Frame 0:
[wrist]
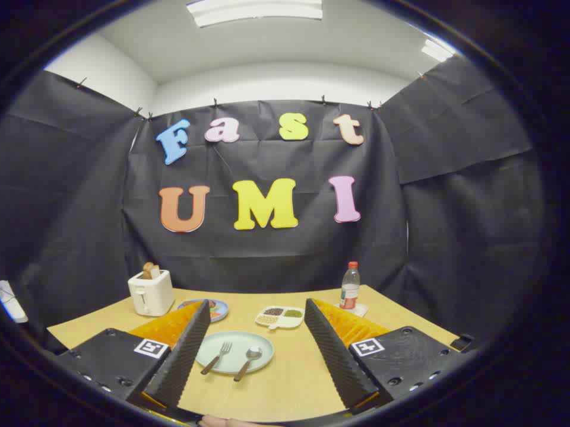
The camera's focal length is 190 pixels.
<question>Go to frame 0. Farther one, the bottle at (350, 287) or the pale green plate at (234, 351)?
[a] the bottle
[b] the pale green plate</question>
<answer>a</answer>
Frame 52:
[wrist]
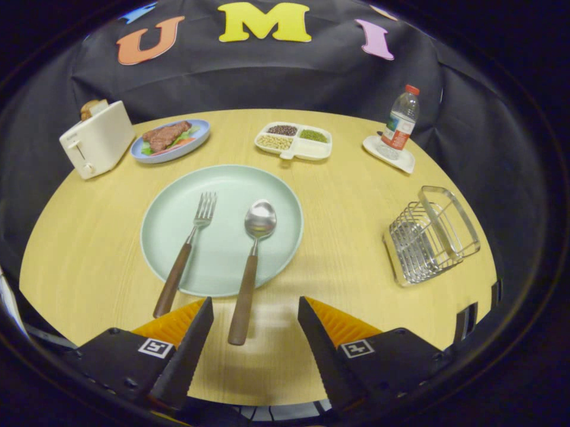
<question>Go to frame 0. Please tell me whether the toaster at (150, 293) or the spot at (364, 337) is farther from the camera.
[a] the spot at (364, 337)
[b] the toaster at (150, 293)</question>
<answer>b</answer>
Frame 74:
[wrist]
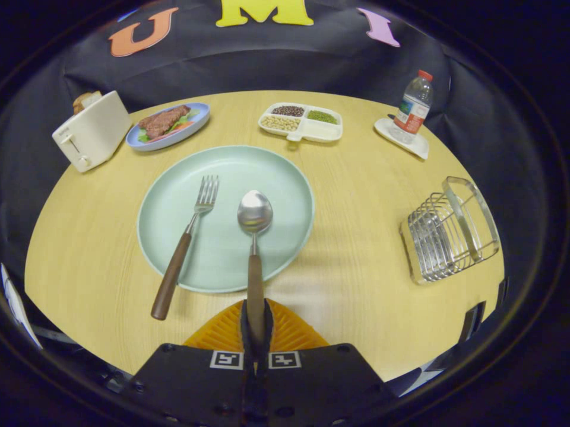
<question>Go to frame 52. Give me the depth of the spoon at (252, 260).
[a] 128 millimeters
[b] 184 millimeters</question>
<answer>b</answer>
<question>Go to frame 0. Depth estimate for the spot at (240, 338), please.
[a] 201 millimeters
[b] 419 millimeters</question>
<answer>b</answer>
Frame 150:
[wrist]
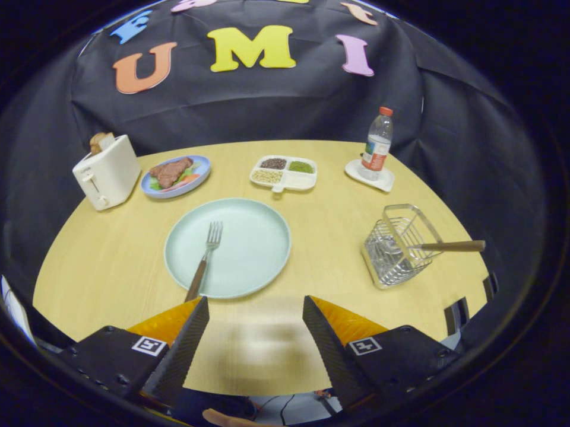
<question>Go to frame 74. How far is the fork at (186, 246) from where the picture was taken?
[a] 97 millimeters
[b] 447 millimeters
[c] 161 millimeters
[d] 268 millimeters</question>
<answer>c</answer>
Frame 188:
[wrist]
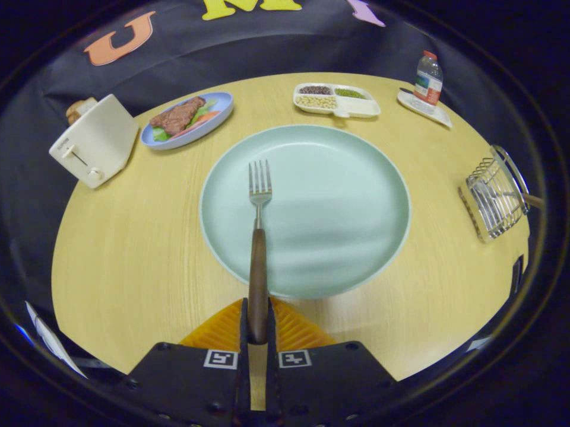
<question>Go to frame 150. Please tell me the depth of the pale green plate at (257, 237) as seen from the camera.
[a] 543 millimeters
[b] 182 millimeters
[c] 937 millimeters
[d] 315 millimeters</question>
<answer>d</answer>
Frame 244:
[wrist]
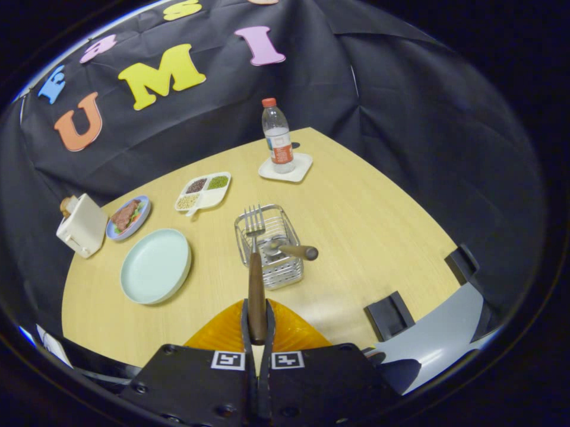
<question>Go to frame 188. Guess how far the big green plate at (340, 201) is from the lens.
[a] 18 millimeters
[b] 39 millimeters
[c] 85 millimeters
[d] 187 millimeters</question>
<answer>d</answer>
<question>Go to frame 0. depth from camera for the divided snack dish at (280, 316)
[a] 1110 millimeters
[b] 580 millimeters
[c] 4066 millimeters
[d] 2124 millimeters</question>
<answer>b</answer>
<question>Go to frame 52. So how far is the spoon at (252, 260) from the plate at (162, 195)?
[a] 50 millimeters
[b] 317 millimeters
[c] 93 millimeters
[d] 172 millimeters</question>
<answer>d</answer>
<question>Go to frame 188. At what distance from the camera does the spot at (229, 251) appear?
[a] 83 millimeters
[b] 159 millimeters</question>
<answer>b</answer>
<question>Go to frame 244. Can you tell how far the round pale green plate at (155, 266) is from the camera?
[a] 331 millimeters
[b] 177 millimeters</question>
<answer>a</answer>
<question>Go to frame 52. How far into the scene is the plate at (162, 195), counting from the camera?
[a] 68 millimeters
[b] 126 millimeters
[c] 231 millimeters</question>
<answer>c</answer>
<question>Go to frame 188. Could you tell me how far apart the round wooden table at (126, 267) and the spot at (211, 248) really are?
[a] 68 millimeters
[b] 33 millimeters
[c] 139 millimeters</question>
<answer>c</answer>
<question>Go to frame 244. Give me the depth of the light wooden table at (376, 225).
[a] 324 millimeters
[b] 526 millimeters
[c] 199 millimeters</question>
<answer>a</answer>
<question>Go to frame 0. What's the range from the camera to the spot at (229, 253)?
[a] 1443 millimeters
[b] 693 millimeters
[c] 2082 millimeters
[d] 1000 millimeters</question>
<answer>d</answer>
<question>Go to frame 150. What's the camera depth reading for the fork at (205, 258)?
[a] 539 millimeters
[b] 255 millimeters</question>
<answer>b</answer>
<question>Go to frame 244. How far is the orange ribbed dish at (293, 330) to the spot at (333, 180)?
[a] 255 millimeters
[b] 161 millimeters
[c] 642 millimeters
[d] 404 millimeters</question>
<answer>d</answer>
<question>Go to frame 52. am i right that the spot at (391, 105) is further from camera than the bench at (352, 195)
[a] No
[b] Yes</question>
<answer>b</answer>
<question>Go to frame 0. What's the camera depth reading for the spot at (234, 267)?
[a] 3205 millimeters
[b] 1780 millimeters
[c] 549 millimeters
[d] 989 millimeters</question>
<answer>d</answer>
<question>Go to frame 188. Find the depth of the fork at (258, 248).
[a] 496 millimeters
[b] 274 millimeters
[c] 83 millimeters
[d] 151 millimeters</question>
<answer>d</answer>
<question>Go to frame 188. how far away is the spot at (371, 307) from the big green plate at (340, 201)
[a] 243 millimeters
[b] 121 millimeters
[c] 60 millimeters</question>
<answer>b</answer>
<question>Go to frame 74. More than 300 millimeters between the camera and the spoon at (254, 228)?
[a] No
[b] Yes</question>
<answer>a</answer>
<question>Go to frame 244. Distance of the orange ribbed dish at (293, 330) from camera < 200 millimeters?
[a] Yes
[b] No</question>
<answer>a</answer>
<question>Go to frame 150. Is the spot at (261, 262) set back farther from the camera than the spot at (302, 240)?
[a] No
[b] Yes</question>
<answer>a</answer>
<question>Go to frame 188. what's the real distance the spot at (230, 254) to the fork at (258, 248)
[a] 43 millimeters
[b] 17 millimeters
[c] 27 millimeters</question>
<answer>c</answer>
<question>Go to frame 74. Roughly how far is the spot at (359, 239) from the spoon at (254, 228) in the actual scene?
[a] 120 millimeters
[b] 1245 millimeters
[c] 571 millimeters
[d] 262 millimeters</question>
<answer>a</answer>
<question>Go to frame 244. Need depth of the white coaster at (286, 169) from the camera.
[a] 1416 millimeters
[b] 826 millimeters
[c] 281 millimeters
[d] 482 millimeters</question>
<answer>d</answer>
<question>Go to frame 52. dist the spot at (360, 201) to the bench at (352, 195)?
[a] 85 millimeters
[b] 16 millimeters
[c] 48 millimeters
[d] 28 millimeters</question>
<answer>b</answer>
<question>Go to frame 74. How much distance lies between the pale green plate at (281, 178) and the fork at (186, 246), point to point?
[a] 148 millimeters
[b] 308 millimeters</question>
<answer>a</answer>
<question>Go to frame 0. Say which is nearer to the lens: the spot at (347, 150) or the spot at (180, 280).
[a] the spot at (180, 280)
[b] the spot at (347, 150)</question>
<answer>a</answer>
